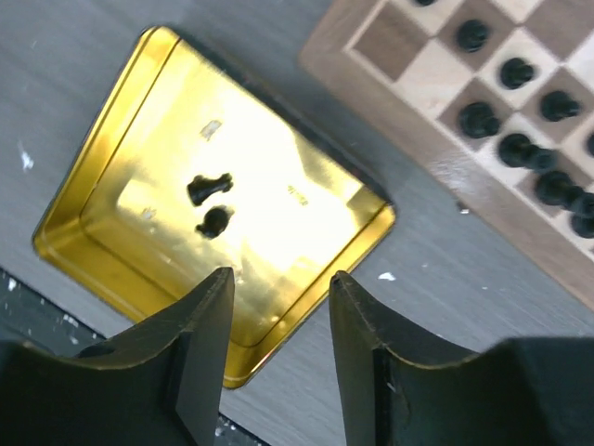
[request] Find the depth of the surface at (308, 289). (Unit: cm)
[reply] 29.6 cm
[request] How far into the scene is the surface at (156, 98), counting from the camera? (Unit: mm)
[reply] 263 mm
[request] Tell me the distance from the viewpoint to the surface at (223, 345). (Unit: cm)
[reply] 12.1 cm
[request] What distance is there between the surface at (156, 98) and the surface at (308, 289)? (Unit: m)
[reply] 0.169 m
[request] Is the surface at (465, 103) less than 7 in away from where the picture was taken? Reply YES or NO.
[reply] NO
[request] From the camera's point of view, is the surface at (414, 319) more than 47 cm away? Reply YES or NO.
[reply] NO
